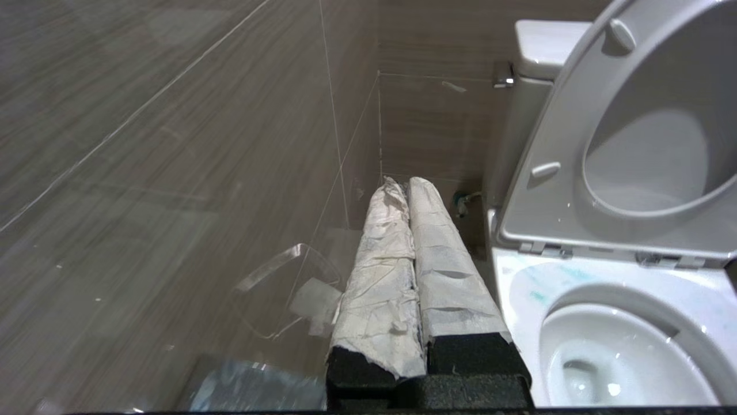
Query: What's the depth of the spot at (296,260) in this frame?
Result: 50.4 cm
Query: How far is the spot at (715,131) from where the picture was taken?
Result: 51.7 cm
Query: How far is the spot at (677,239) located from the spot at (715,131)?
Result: 19.3 cm
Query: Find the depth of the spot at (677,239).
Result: 62.2 cm
